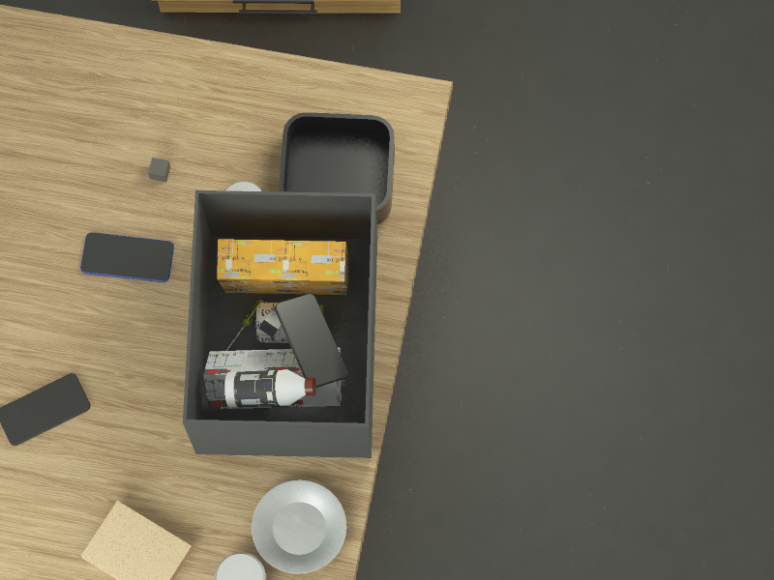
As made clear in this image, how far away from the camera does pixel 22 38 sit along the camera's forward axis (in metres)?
3.956

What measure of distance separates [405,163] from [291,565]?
0.749 meters

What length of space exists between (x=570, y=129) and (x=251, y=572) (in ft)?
4.480

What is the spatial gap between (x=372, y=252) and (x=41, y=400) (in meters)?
0.643

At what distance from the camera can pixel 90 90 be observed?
392.2 centimetres

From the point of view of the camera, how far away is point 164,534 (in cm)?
364.4

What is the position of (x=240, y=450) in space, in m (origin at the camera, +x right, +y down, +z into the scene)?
(-0.248, 0.273, 3.682)

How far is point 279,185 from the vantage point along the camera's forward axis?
3783 mm

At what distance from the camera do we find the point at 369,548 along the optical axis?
4271 mm

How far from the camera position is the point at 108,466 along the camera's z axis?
12.173 ft

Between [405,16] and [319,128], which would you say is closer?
[319,128]

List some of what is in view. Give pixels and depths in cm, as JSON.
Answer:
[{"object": "screwdriver", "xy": [248, 319], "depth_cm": 377.0}, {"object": "cube", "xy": [159, 169], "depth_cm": 384.1}]

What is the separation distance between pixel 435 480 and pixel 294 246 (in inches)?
33.11

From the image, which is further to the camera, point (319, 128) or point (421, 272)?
point (421, 272)

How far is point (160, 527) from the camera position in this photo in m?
3.648

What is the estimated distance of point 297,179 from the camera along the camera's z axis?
3861 mm

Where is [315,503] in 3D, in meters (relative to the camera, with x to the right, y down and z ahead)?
(-0.120, 0.361, 3.679)
